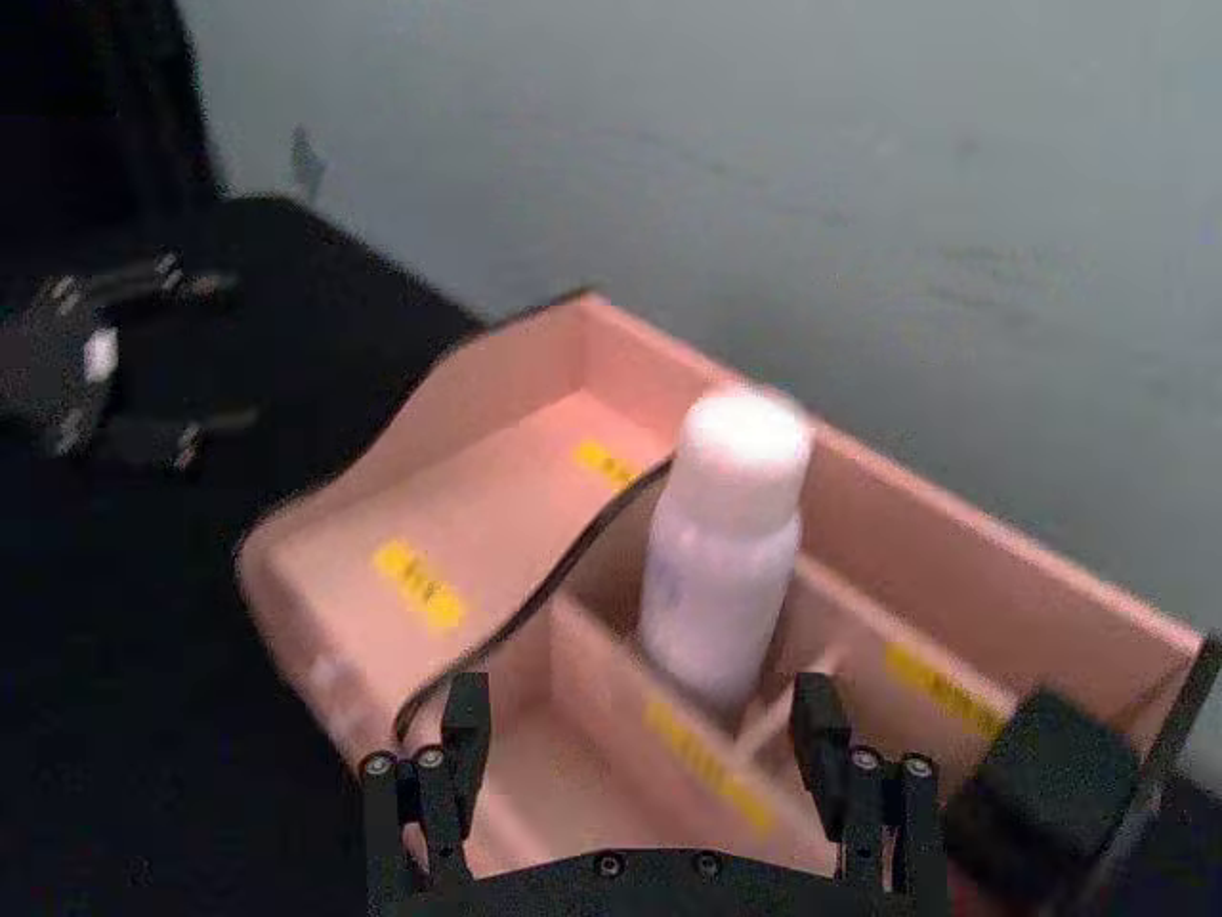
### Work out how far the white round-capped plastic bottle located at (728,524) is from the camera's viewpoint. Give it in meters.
0.200 meters

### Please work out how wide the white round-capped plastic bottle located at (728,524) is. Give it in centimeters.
4.1 centimeters

